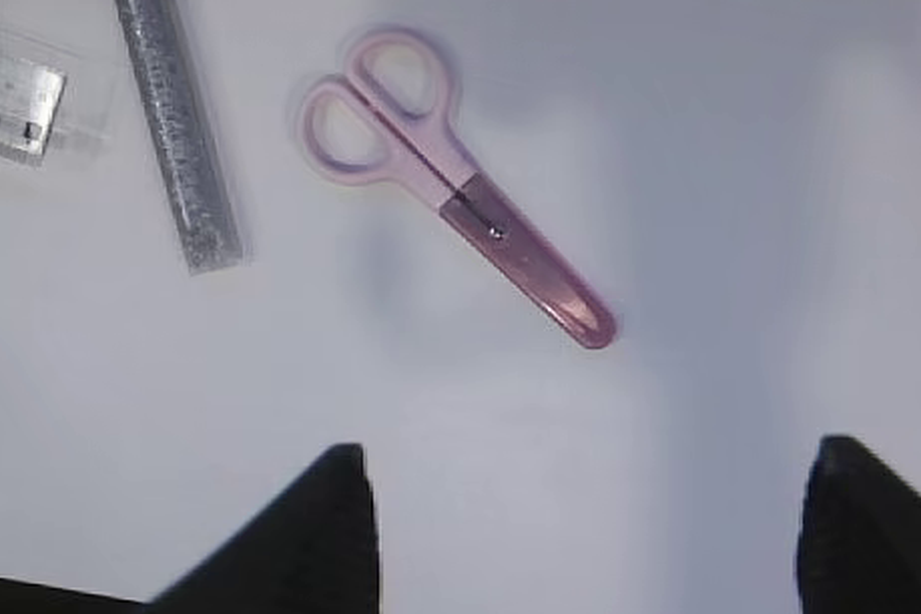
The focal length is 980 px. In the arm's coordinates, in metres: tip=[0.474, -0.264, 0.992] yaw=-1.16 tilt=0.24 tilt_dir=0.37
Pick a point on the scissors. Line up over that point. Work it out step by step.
Scissors: pixel (424, 159)
Going straight down, the gripper lands at: (568, 223)
Offset right in the image ≈ -0.045 m
Offset up in the image ≈ 0.021 m
Image right, in the arm's axes = (cos(yaw), sin(yaw)) = (cos(-1.16), sin(-1.16)) = (0.399, -0.917)
Image up, in the arm's axes = (-sin(yaw), cos(yaw)) = (0.917, 0.399)
Move = offset right × image right + offset up × image up = -0.045 × (0.399, -0.917) + 0.021 × (0.917, 0.399) = (0.001, 0.050) m
Target = tip + move = (0.474, -0.264) + (0.001, 0.050) = (0.475, -0.214) m
Distance to move = √(0.001² + 0.050²) = 0.050 m
Lined up before the move (within 0.02 m)? 0.050 ≥ 0.02, so no
